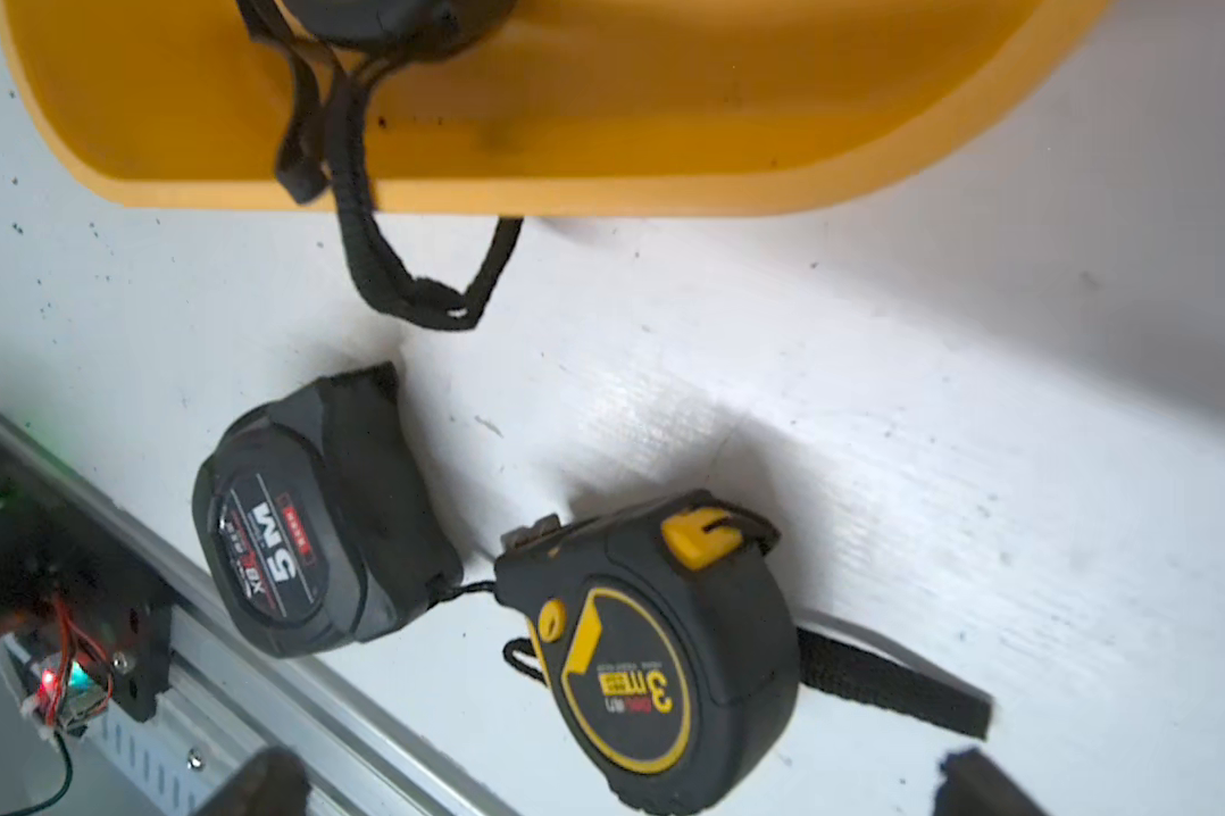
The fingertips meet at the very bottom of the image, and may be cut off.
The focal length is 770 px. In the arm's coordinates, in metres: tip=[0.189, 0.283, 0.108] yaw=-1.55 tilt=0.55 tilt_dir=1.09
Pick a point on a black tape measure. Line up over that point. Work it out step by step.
Black tape measure: at (309, 529)
Spot straight below the gripper: (808, 506)
Error right in the image: about -0.126 m
Error up in the image: about -0.018 m
Image right, in the arm's axes = (cos(yaw), sin(yaw)) = (cos(-1.55), sin(-1.55)) = (0.021, -1.000)
Image up, in the arm's axes = (-sin(yaw), cos(yaw)) = (1.000, 0.021)
Move = error right * image right + error up * image up = -0.126 * (0.021, -1.000) + (-0.018) * (1.000, 0.021) = (-0.021, 0.126) m
Target = tip + move = (0.189, 0.283) + (-0.021, 0.126) = (0.168, 0.409) m
Length of the move = sqrt((-0.021)^2 + 0.126^2) = 0.128 m
Already lined up (within 0.02 m)? 0.128 >= 0.02, so no
